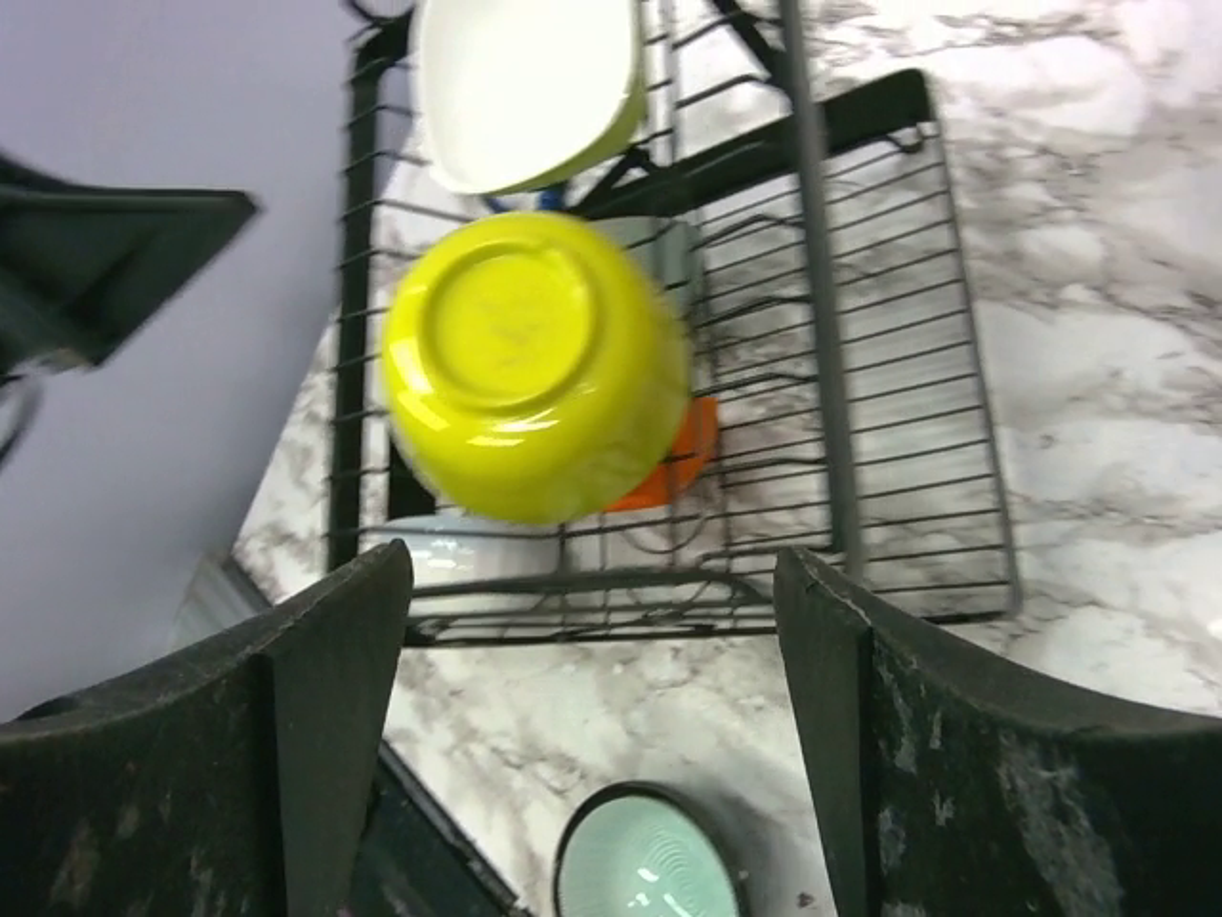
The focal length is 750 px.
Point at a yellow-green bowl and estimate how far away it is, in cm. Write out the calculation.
Location: (537, 358)
Endpoints: (437, 244), (621, 495)
Apparent size = sqrt((621 - 437)^2 + (495 - 244)^2) = 311 px
Physical size: about 10.3 cm
Depth = focal length * physical size / apparent size = 750 * 10.3 / 311 = 24.8 cm
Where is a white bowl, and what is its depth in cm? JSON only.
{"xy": [524, 81], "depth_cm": 27.7}
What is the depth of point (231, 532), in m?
0.828
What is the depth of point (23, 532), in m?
0.694
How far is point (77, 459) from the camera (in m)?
0.702
